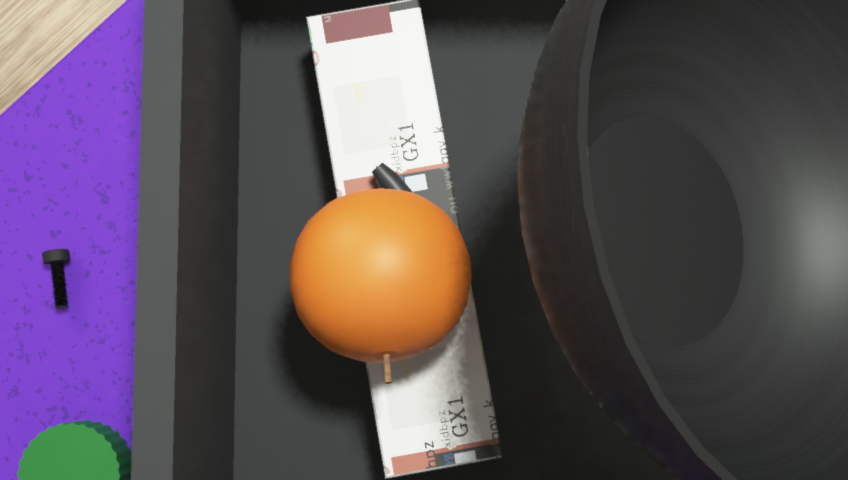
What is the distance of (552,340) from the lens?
0.48 metres

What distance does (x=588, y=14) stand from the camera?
0.28 metres

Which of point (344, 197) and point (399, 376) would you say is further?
point (399, 376)

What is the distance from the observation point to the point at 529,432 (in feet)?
1.55

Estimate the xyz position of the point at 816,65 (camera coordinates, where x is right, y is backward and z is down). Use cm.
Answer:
(13.9, -39.3, -6.2)

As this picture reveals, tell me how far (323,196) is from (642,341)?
176 mm

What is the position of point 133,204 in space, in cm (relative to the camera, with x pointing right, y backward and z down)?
(-12.8, -48.7, -1.6)

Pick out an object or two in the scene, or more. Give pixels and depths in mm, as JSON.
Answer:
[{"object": "box", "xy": [407, 139], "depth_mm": 447}]

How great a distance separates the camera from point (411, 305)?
1.242 feet

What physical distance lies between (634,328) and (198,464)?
16.2cm

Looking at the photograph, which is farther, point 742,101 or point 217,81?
point 217,81

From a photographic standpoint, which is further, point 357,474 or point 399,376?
point 357,474

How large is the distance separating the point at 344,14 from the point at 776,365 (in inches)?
8.54

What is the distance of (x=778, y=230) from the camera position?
403 mm

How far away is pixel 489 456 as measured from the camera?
1.422 ft

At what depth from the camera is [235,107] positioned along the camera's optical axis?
0.48 metres

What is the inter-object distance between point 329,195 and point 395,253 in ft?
0.38

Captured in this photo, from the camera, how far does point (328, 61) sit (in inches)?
17.75
